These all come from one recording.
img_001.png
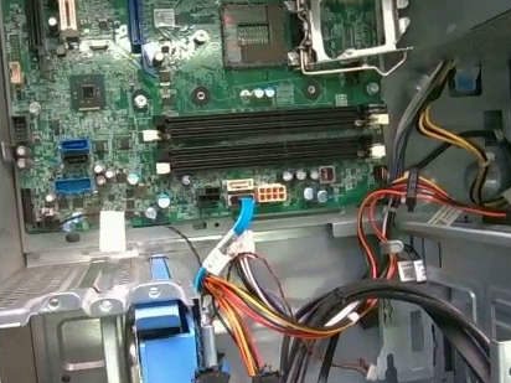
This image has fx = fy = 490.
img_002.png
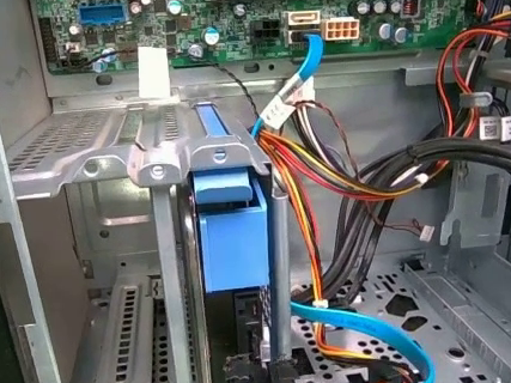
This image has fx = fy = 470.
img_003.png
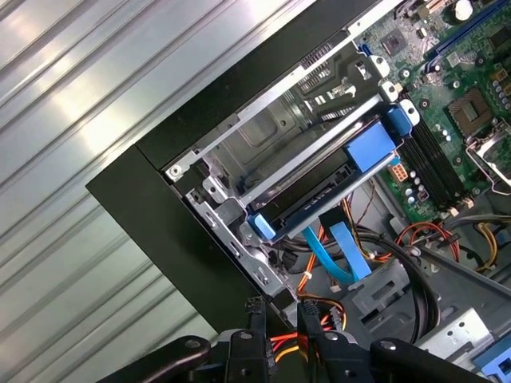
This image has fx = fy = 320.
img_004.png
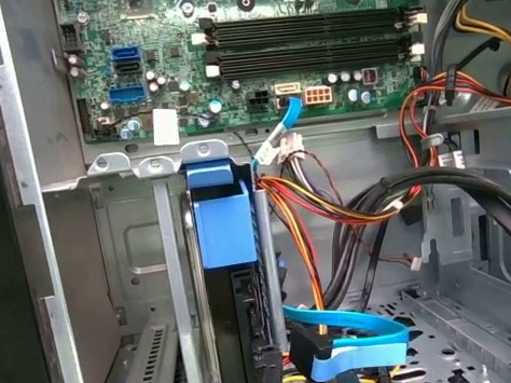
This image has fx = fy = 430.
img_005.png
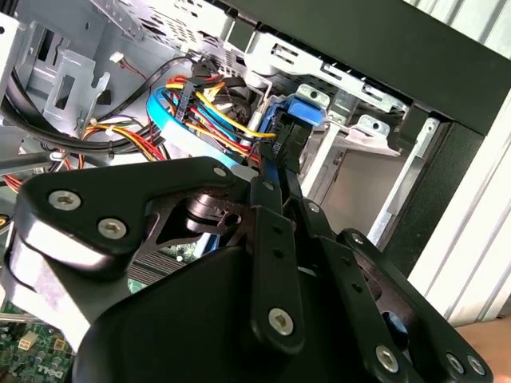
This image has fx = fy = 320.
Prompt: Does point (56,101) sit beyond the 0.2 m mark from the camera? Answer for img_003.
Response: yes

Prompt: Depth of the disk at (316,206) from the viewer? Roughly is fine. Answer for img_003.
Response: The camera depth at the disk at (316,206) is 0.20 m.

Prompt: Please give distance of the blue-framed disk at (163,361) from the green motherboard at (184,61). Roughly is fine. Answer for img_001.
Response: The green motherboard at (184,61) lies at a distance from the blue-framed disk at (163,361) of about 0.21 m.

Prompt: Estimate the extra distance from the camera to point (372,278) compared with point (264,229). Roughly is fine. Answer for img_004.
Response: From the viewpoint, point (372,278) is farther than point (264,229) by approximately 0.15 m.

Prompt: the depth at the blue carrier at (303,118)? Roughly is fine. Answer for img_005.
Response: The range from the camera to the blue carrier at (303,118) is 0.16 m.

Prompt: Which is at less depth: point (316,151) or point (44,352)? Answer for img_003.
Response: For point (316,151) versus point (44,352), closer to the camera is point (316,151).

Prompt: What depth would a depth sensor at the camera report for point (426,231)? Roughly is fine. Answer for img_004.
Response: Point (426,231) sits 0.29 m from the camera.

